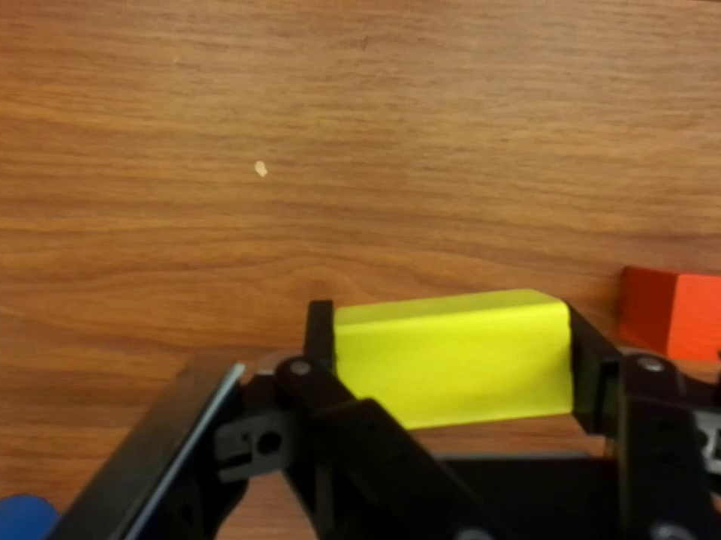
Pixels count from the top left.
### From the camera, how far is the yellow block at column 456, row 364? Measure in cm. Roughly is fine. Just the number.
15

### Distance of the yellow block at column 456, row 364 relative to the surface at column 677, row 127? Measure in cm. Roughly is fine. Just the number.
15

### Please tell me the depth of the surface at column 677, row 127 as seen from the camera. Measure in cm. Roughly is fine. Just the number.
22

